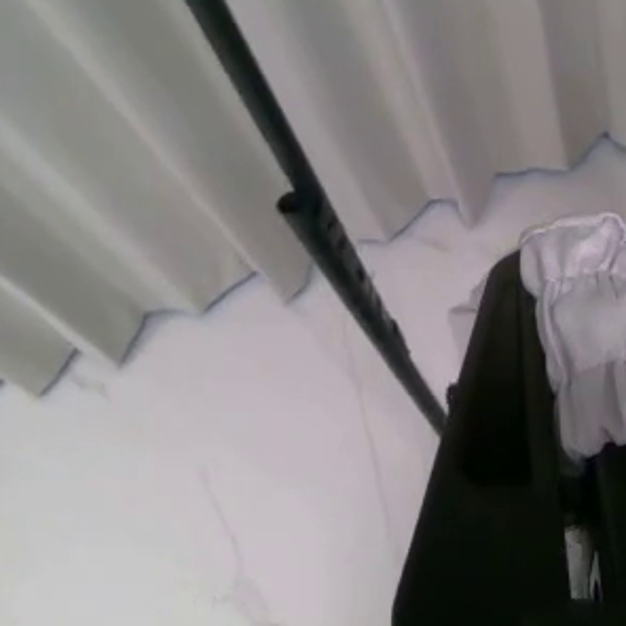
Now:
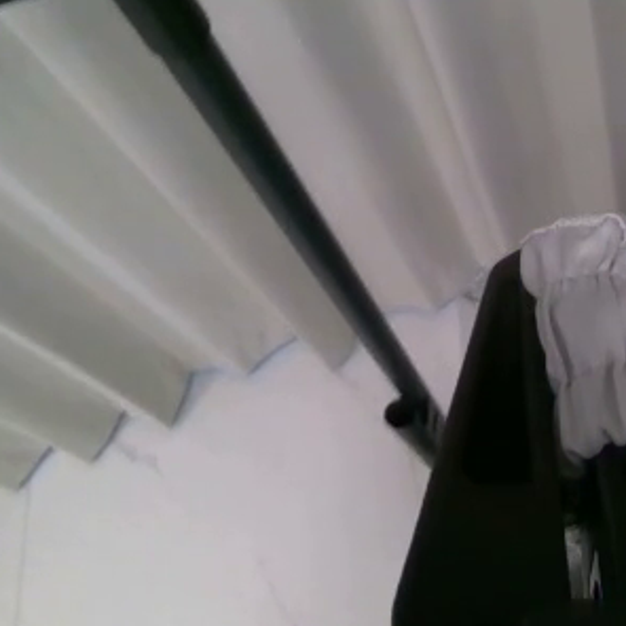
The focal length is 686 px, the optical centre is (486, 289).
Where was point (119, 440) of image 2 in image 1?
[71, 375]
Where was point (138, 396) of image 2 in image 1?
[90, 333]
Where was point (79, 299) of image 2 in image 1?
[29, 217]
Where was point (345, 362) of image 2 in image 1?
[301, 293]
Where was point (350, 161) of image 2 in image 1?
[296, 80]
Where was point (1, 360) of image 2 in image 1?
out of view
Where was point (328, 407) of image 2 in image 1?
[280, 340]
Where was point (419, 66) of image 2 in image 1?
out of view
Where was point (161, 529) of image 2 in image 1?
[109, 458]
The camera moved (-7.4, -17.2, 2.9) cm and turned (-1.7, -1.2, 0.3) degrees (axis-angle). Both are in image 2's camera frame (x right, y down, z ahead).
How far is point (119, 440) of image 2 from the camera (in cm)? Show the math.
Match in image 1: (71, 375)
Lens distortion: small
Corrected for the turn = (71, 375) rotated by (1.7, 1.2, -0.3) degrees = (92, 356)
Disparity in y = 356 - 440 = -84 px
Pixels from centre = 356 - 289 = 67 px
Depth = (focal length * move down - pixels from centre * move ahead) / disparity = (686 * (-17.2) - 67 * 2.9) / (-84) = (-11799.2 - 194.3) / (-84) = -11993.5 / (-84) = 142.8 cm
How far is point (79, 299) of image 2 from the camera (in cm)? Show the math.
Match in image 1: (29, 217)
Lens distortion: small
Corrected for the turn = (29, 217) rotated by (1.7, 1.2, -0.3) degrees = (48, 200)
Disparity in y = 200 - 299 = -99 px
Pixels from centre = 200 - 289 = -89 px
Depth = (focal length * move down - pixels from centre * move ahead) / disparity = (686 * (-17.2) - (-89) * 2.9) / (-99) = (-11799.2 - (-258.1)) / (-99) = -11541.1 / (-99) = 116.6 cm
